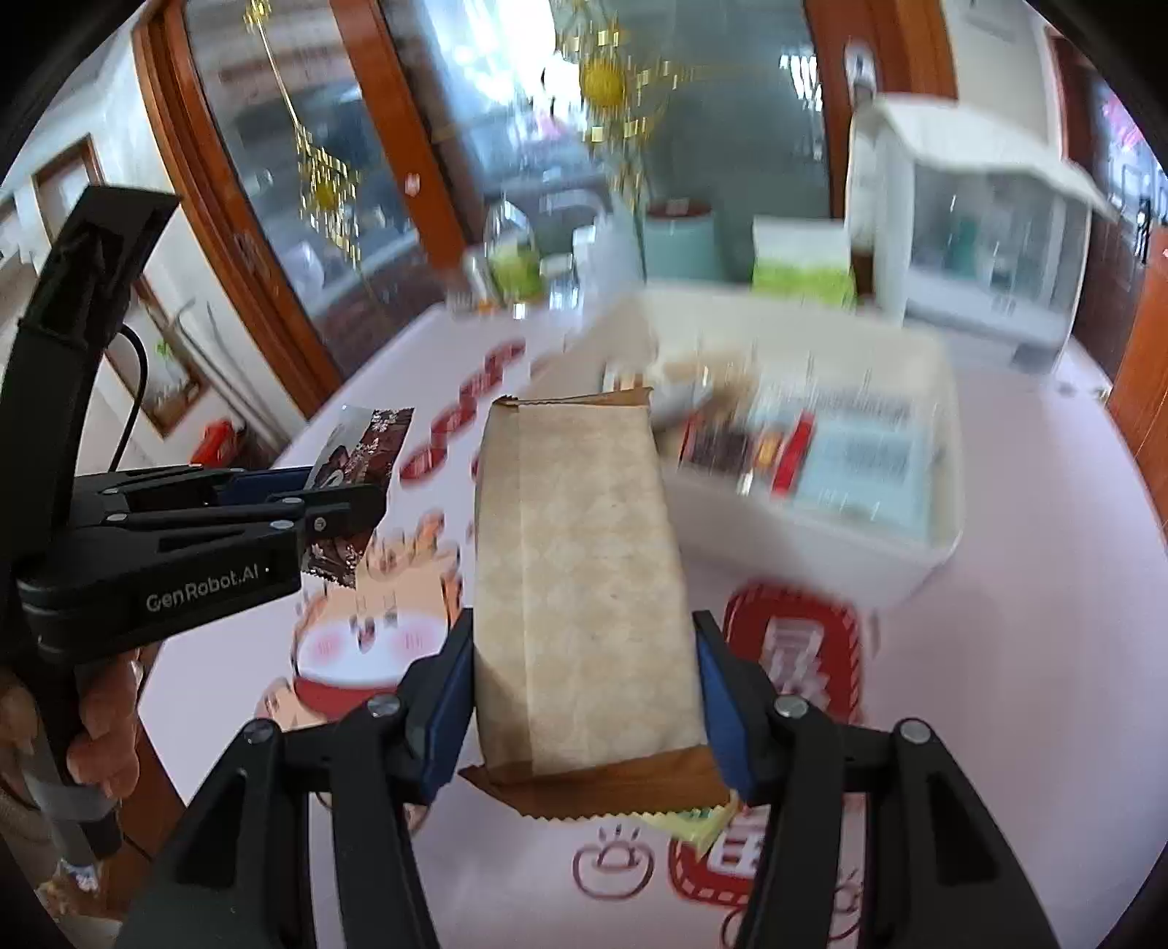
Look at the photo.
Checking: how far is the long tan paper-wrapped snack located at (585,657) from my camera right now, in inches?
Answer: 3.9 in
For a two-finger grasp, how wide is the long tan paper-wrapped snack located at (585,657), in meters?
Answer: 0.052 m
